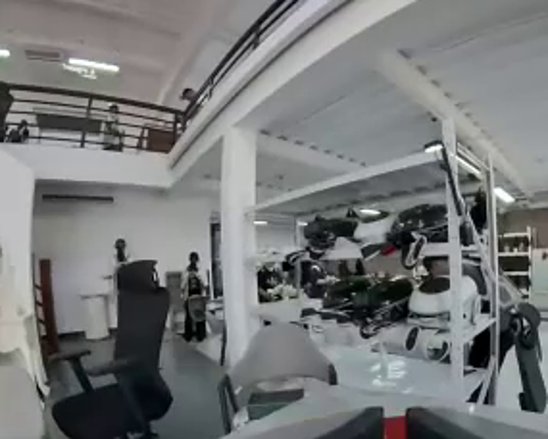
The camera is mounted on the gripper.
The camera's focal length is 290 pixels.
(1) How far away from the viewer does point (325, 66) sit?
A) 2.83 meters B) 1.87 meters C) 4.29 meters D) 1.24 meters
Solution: B) 1.87 meters
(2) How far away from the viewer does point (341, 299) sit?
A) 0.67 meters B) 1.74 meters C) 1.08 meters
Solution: B) 1.74 meters
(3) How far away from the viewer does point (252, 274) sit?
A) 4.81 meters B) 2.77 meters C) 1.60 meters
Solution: B) 2.77 meters
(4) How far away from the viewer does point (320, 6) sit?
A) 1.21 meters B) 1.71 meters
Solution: B) 1.71 meters
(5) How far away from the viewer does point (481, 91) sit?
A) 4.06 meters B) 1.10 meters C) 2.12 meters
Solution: C) 2.12 meters
